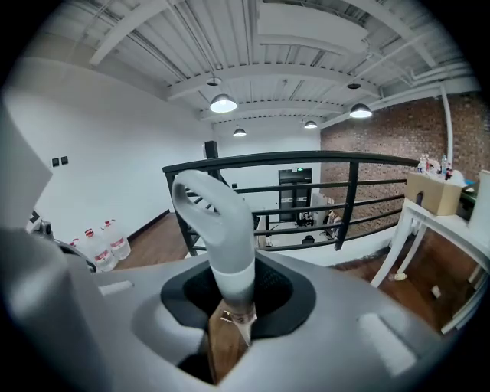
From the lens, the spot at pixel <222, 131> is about 547.3 centimeters away.
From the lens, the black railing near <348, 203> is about 72.9 centimeters away.
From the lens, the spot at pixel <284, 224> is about 637.2 centimeters away.
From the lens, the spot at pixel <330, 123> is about 405.4 centimeters away.
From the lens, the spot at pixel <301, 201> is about 644.1 centimeters away.
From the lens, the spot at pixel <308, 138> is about 519.8 centimeters away.
